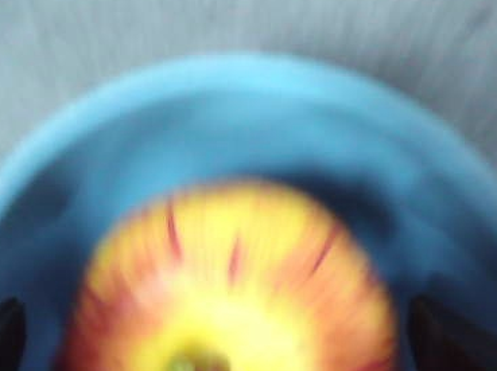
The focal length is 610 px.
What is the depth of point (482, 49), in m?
0.173
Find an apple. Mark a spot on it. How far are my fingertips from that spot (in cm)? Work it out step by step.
Where the fingertips would meet: at (221, 317), depth ≈ 12.3 cm
Apple: at (225, 364), depth ≈ 10.8 cm
Ahead = object depth - fingertip depth = 10.8 - 12.3 = -1.5 cm
Right of the fingertips ≈ 0.1 cm
Down from the fingertips ≈ 0.5 cm
Total distance = √(ahead² + right² + down²) = √((-1.5)² + 0.1² + 0.5²) = 1.6 cm
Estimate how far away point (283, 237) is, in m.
0.107
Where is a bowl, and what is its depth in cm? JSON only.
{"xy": [443, 230], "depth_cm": 13.0}
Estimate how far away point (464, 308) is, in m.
0.134
